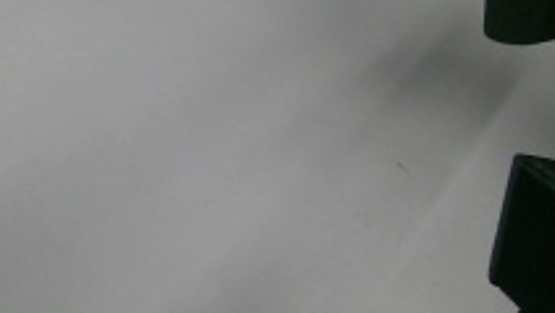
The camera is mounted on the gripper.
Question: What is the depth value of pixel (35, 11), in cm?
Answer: That's 20.6 centimeters.

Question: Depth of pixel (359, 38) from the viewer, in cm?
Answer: 27.1 centimeters, roughly.

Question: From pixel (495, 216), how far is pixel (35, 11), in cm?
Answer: Approximately 18.9 centimeters.

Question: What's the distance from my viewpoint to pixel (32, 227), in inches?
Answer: It's roughly 6.0 inches from the lens.

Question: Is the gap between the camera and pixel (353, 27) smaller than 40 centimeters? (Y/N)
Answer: Y

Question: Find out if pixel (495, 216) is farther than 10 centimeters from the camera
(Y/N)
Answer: Y

